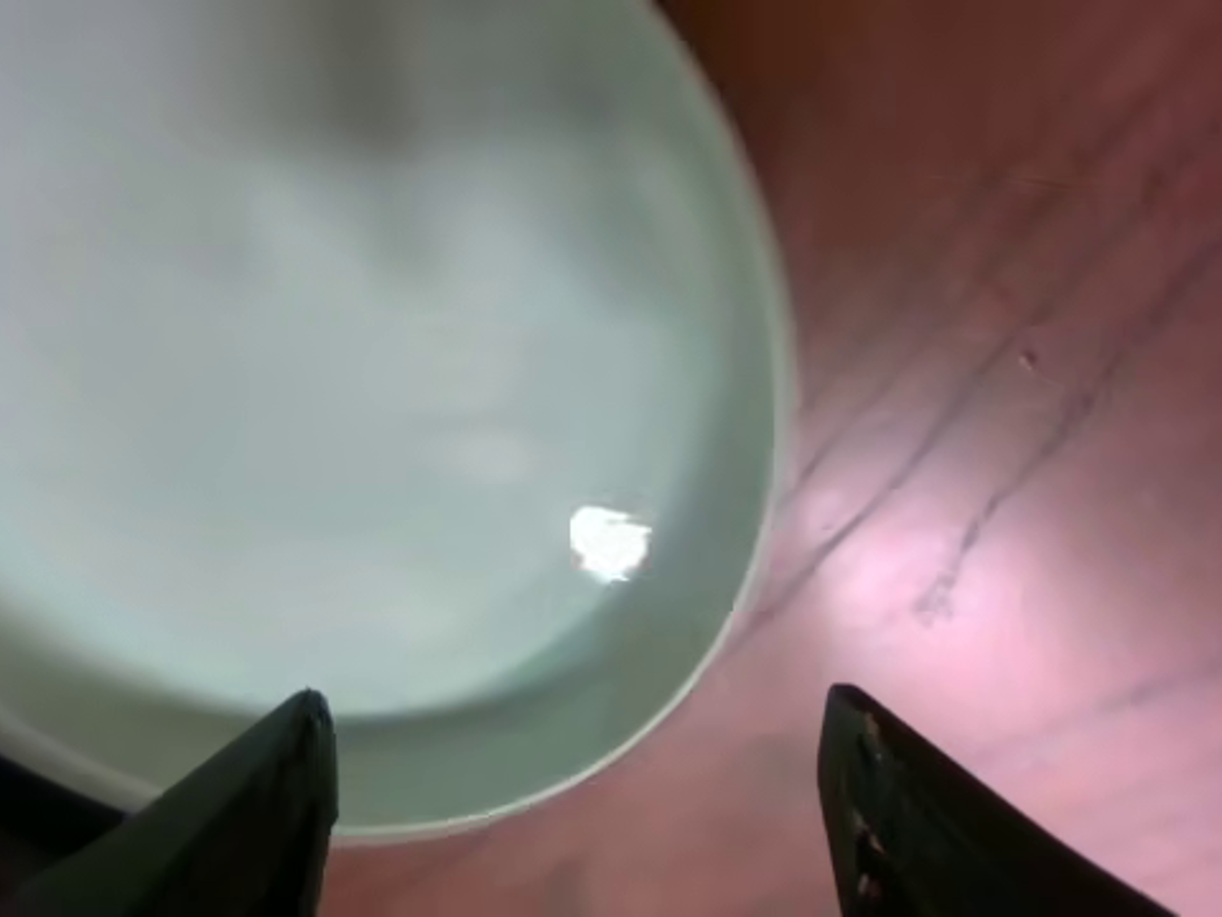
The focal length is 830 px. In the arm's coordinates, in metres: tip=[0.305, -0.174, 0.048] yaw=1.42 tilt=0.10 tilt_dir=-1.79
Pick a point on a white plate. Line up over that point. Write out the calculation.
White plate: at (273, 314)
Where the gripper would land: (598, 515)
Offset right in the image: about -0.057 m
Offset up in the image: about 0.034 m
Image right, in the arm's axes = (cos(yaw), sin(yaw)) = (cos(1.42), sin(1.42)) = (0.150, 0.989)
Image up, in the arm's axes = (-sin(yaw), cos(yaw)) = (-0.989, 0.150)
Move = offset right * image right + offset up * image up = -0.057 * (0.150, 0.989) + 0.034 * (-0.989, 0.150) = (-0.042, -0.051) m
Target = tip + move = (0.305, -0.174) + (-0.042, -0.051) = (0.263, -0.225) m
Distance to move = sqrt((-0.042)^2 + (-0.051)^2) = 0.066 m
Lined up already (within 0.02 m)? 0.066 >= 0.02, so no
